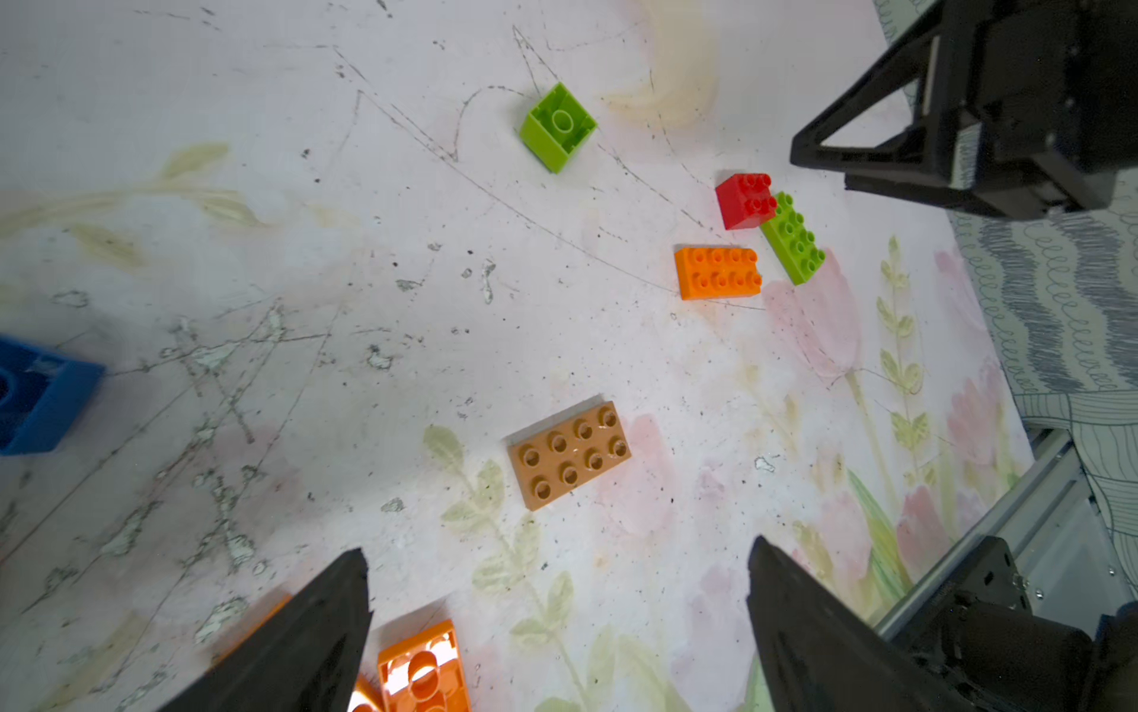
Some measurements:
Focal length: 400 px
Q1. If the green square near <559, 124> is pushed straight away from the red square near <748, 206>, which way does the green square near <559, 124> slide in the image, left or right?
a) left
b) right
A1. a

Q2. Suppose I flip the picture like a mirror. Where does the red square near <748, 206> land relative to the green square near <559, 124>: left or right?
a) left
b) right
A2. a

